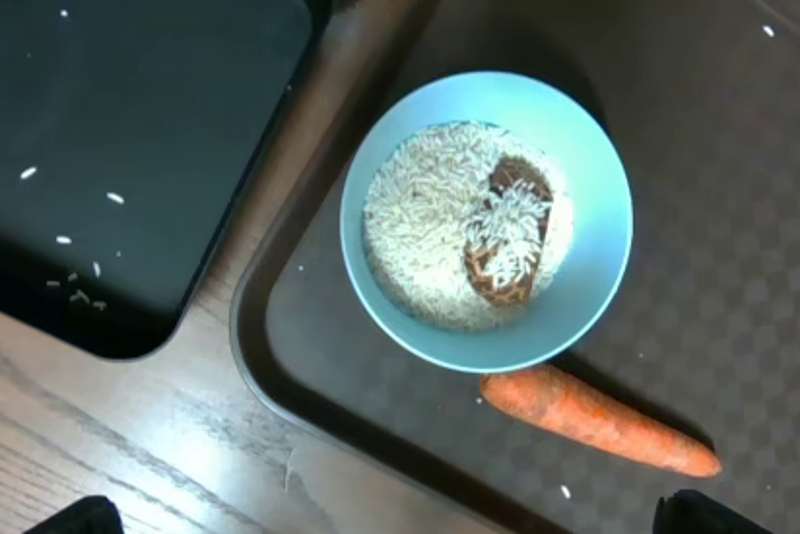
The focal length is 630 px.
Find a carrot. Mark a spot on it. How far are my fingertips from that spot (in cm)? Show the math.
Where the fingertips would meet: at (384, 527), depth ≈ 9.5 cm
Carrot: at (534, 393), depth ≈ 28.0 cm
Ahead = object depth − fingertip depth = 28.0 − 9.5 = 18.5 cm
Right of the fingertips ≈ 6.5 cm
Down from the fingertips ≈ 0.6 cm
Total distance = √(ahead² + right² + down²) = √(18.5² + 6.5² + 0.6²) = 19.6 cm
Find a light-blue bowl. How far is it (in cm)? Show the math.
Position in the image: (505, 100)
Opposite edges: (486, 72), (486, 371)
Span in the image = 371 − 72 = 299 px
Actual span ≈ 12.2 cm
Depth = focal length × actual span ÷ span in the image = 630 × 12.2 ÷ 299 = 25.7 cm
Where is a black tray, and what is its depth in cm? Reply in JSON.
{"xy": [26, 101], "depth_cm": 27.5}
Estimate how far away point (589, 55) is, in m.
0.299
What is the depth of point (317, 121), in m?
0.290
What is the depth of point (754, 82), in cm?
30.8
